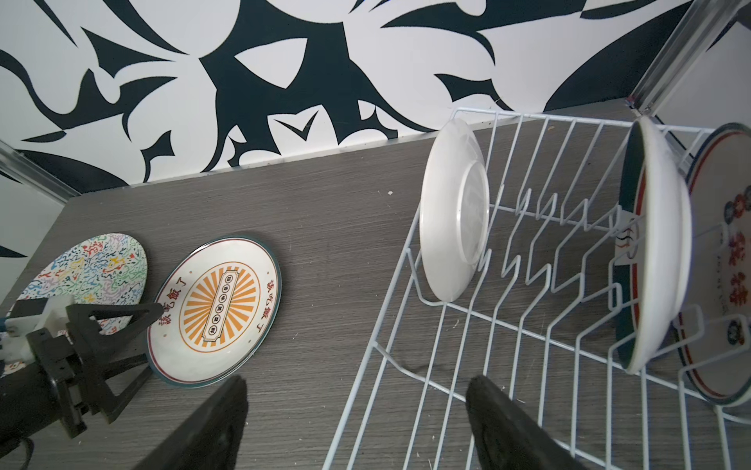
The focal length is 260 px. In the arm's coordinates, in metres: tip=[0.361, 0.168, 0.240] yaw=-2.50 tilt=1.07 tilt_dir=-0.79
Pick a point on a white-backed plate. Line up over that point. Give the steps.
White-backed plate: pixel (217, 296)
Going straight down, the gripper lands at: (406, 411)
Gap right in the image: about -0.263 m
Gap up in the image: about 0.140 m
Image right, in the arm's axes = (cos(yaw), sin(yaw)) = (cos(-2.50), sin(-2.50)) = (-0.801, -0.598)
Image up, in the arm's axes = (-sin(yaw), cos(yaw)) = (0.598, -0.801)
Move = gap right * image right + gap up * image up = -0.263 * (-0.801, -0.598) + 0.140 * (0.598, -0.801) = (0.294, 0.045) m
Goal = tip + move = (0.361, 0.168) + (0.294, 0.045) = (0.655, 0.213) m
Length of the move = sqrt(0.294^2 + 0.045^2) = 0.297 m
Lined up before the move (within 0.02 m)? 0.297 >= 0.02, so no
